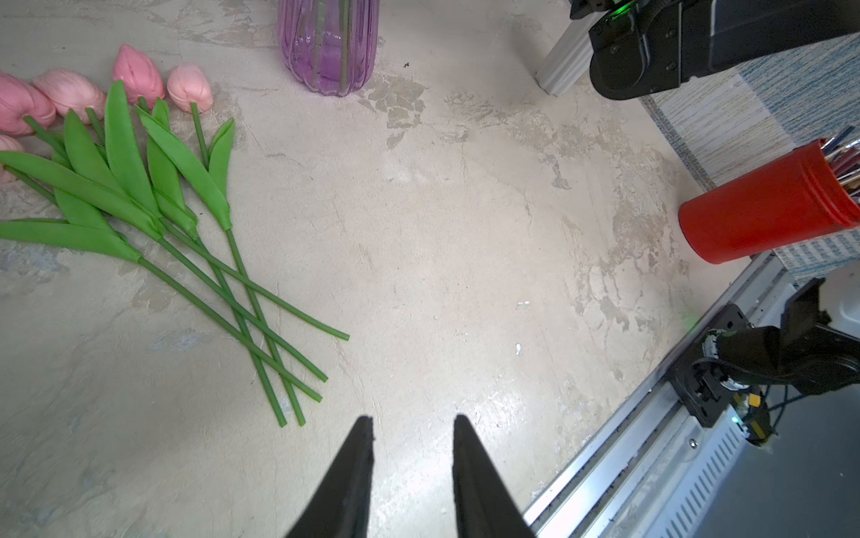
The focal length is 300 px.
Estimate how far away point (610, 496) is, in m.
0.302
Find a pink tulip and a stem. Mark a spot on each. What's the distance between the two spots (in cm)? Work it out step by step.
Pink tulip: pixel (135, 70), depth ≈ 25.5 cm
Stem: pixel (153, 270), depth ≈ 23.7 cm
Gap in the image plane ≈ 16.2 cm
Depth gap = 25.5 - 23.7 = 1.8 cm
Distance = sqrt(gap in the image plane^2 + depth gap^2) = sqrt(16.2^2 + 1.8^2) = 16.3 cm
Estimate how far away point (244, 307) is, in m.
0.252
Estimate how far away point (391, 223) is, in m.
0.322
